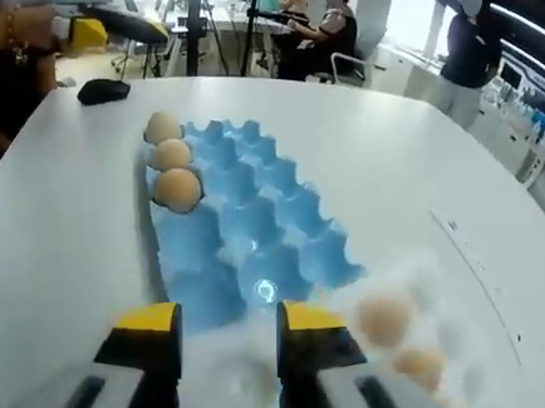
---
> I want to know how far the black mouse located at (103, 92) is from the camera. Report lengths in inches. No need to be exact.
Estimated at 14 inches.
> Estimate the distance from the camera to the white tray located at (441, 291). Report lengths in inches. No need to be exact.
It's roughly 7 inches from the lens.
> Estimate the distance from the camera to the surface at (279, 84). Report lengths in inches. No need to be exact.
Depth: 22 inches.
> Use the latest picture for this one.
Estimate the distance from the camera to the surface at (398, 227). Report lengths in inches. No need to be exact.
Maybe 11 inches.
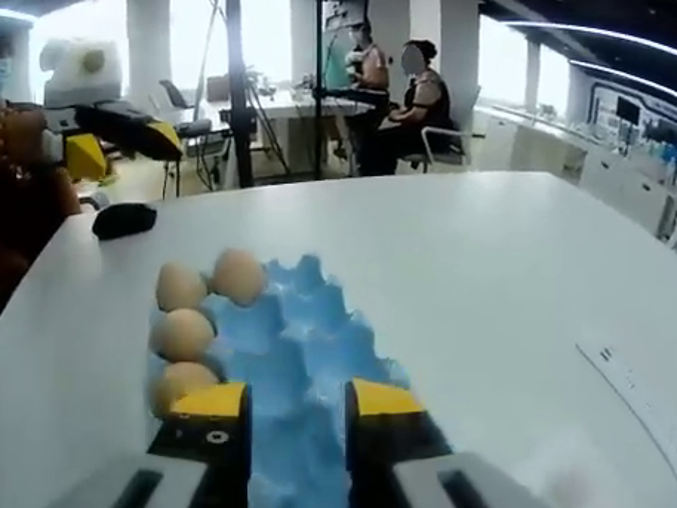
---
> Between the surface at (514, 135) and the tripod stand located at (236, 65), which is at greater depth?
The surface at (514, 135) is the farther one.
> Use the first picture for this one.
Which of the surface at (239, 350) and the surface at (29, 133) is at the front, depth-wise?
The surface at (239, 350) is nearer.
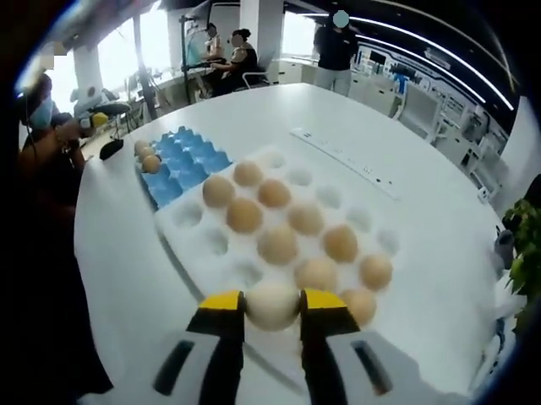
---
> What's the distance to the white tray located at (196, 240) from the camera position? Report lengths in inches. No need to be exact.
It's roughly 7 inches from the lens.
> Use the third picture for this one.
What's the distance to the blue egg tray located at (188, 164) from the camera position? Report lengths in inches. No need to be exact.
Roughly 11 inches.
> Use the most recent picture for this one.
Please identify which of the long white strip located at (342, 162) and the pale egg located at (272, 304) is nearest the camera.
Going with the pale egg.
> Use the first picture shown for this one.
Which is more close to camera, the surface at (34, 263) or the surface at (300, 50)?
the surface at (34, 263)
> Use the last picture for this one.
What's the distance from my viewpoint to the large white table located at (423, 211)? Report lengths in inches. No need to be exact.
It's about 11 inches away.
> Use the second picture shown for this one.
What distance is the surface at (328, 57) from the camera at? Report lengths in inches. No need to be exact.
Roughly 55 inches from the viewpoint.
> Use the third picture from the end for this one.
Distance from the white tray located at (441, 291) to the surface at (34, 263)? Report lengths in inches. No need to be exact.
Around 14 inches.
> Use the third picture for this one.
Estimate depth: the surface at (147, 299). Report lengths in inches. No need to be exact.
Its depth is about 6 inches.
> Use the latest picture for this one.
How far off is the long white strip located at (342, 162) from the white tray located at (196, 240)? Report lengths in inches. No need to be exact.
I get 12 inches.
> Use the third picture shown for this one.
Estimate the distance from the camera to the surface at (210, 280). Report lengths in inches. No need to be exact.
Roughly 6 inches from the viewpoint.
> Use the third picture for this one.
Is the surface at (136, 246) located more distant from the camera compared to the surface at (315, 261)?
Yes.
